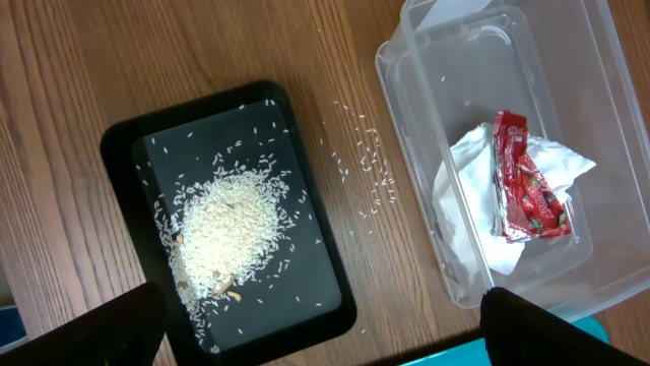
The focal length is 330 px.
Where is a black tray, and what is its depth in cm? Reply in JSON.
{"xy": [132, 132], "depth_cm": 33.3}
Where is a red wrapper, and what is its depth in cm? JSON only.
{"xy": [523, 178], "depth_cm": 33.2}
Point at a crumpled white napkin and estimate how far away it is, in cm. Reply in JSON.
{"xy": [478, 188], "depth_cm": 34.8}
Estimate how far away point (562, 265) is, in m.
0.397
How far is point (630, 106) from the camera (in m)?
0.299
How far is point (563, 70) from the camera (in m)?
0.355
